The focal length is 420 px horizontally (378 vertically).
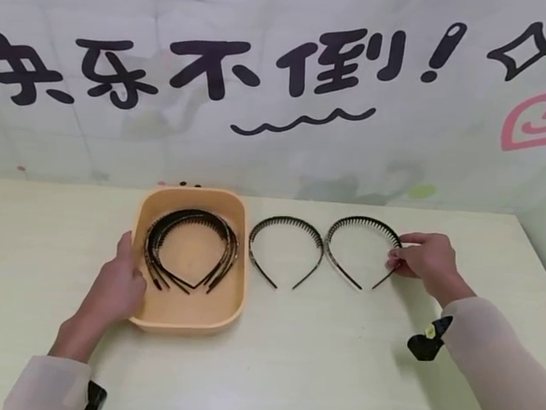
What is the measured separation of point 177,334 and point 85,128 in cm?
34.2

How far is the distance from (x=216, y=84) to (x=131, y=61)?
10.7 cm

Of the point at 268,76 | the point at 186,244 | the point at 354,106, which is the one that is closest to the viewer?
the point at 268,76

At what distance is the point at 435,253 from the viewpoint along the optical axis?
572 mm

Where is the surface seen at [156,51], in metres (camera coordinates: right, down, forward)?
(-0.138, -0.200, 0.473)

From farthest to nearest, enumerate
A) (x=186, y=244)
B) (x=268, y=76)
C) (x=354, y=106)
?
1. (x=186, y=244)
2. (x=354, y=106)
3. (x=268, y=76)

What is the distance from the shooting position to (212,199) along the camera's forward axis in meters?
0.65

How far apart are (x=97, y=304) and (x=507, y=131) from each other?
60.5 cm

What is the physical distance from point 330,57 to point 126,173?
0.39 metres

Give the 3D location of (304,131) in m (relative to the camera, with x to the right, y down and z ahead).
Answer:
(0.046, -0.120, 0.614)

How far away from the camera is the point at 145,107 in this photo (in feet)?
1.80

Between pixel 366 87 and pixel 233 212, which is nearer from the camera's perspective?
pixel 366 87

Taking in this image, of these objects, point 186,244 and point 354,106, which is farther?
point 186,244

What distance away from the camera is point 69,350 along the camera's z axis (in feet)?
1.44

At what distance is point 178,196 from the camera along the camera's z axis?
2.118ft

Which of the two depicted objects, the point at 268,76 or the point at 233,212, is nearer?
the point at 268,76

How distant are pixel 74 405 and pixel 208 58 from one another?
1.431 feet

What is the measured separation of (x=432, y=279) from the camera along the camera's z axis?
55.5cm

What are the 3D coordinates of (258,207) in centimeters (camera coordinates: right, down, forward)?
(-2.7, 0.3, 72.0)

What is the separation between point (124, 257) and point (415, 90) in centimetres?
45.2

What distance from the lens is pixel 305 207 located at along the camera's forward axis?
729 millimetres

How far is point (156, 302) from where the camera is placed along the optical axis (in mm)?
582

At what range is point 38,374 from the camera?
15.96 inches
